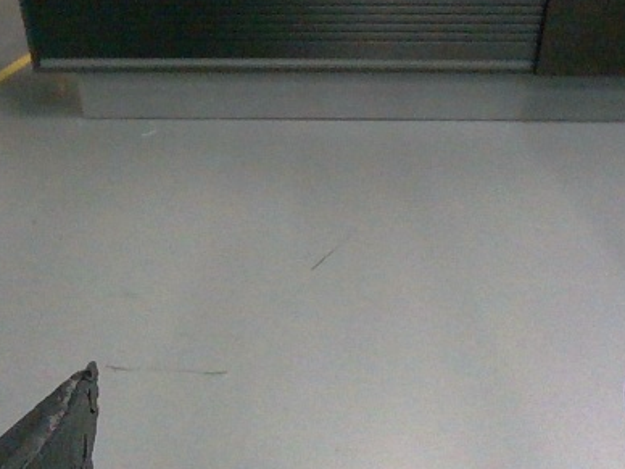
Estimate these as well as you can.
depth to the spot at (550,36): 163 centimeters
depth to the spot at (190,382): 96 centimeters
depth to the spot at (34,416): 9 centimeters
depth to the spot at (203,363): 100 centimeters
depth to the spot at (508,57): 167 centimeters
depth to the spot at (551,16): 160 centimeters
